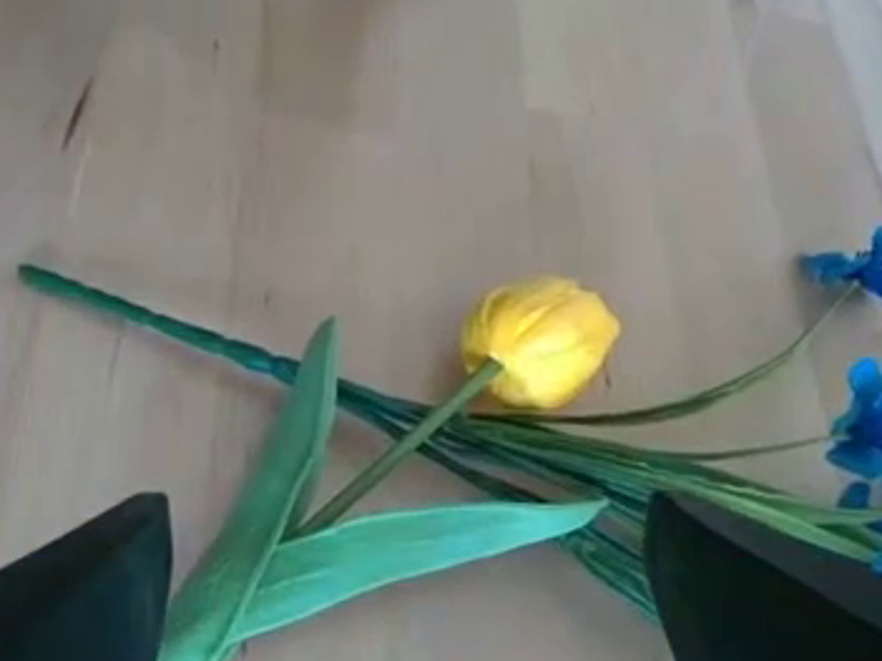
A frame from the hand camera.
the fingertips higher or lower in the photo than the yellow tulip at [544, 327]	lower
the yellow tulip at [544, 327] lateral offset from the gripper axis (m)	0.04 to the right
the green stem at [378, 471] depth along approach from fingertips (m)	0.08
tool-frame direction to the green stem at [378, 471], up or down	down
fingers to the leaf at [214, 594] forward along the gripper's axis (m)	0.05
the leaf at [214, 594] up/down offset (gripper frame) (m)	0.04 down
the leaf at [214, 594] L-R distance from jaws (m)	0.03 to the left
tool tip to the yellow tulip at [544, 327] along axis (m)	0.10
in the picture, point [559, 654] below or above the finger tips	below
